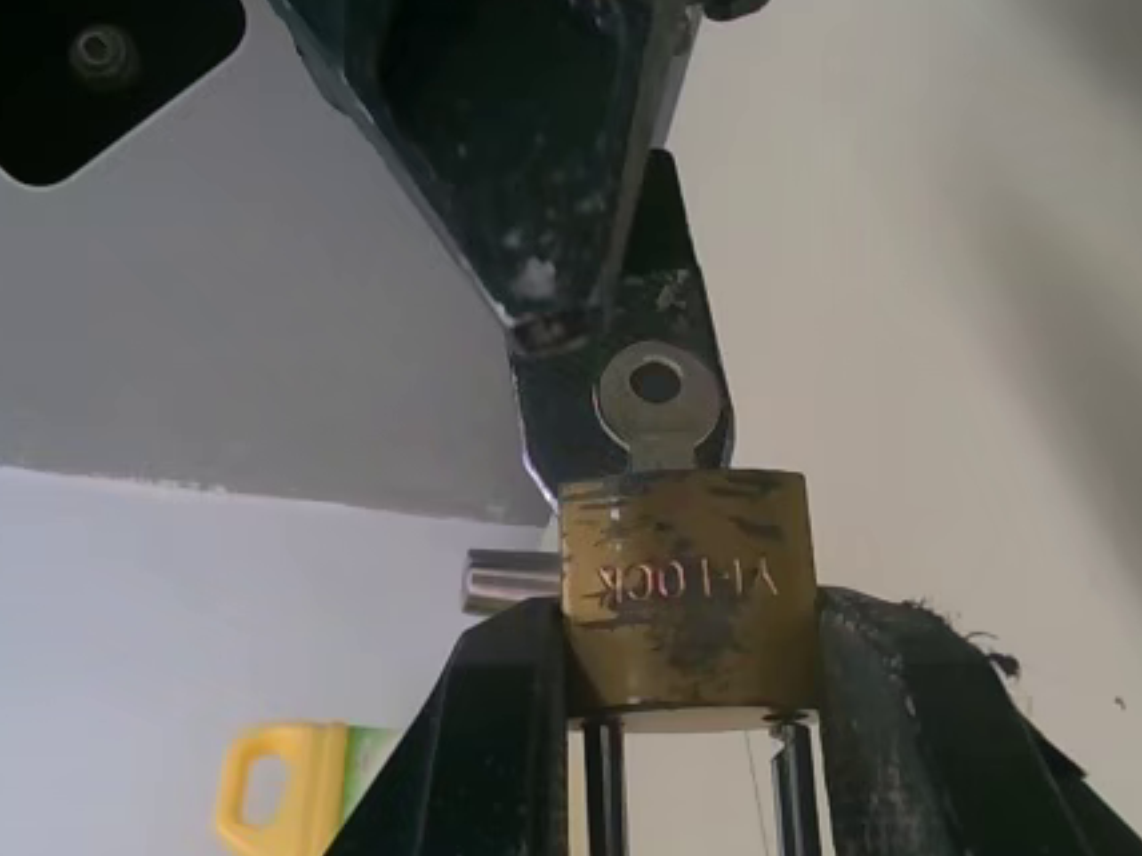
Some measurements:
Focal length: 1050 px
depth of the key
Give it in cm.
The key sits about 11.4 cm away.
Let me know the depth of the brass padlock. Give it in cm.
9.6 cm from the camera.
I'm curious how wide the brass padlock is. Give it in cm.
Somewhere near 2.3 cm.
